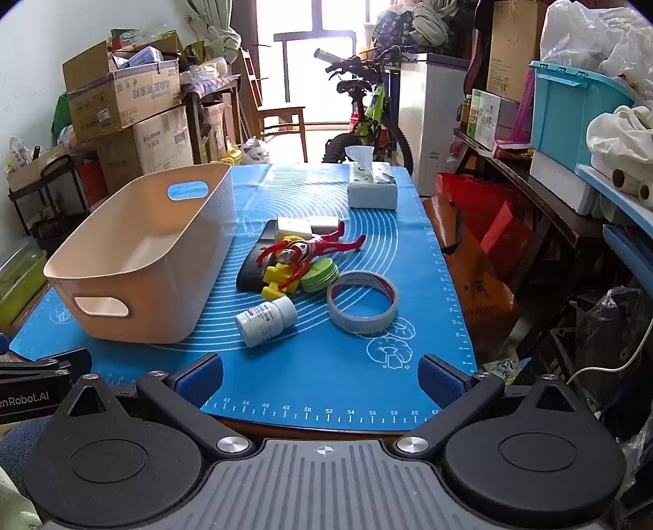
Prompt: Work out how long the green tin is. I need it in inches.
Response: 1.9 inches

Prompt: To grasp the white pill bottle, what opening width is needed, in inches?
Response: 1.4 inches

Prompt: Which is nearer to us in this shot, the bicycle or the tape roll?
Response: the tape roll

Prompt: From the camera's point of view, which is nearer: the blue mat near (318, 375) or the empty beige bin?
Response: the blue mat

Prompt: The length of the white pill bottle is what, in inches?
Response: 2.5 inches

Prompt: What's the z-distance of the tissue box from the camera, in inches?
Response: 20.3 inches

